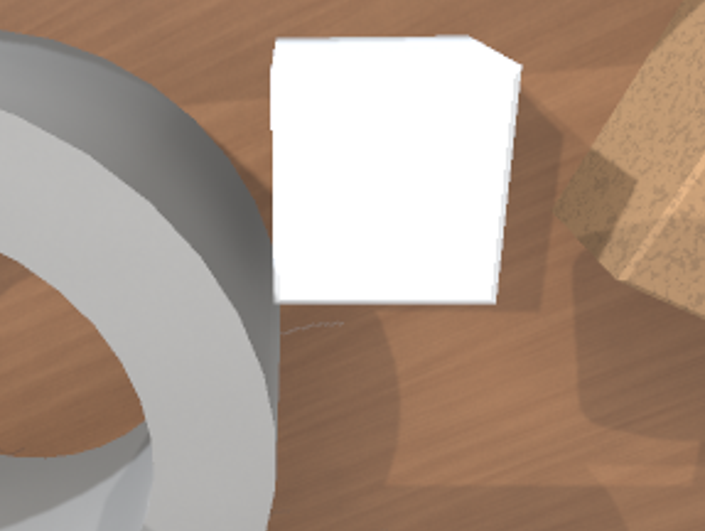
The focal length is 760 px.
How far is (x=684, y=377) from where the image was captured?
16.9cm

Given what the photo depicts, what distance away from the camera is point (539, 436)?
0.567 feet

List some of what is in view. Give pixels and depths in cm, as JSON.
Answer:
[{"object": "block", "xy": [389, 168], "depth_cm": 10.8}]

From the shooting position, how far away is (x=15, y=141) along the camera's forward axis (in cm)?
9.1

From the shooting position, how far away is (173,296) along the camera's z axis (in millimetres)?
101

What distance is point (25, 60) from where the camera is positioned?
11.3cm
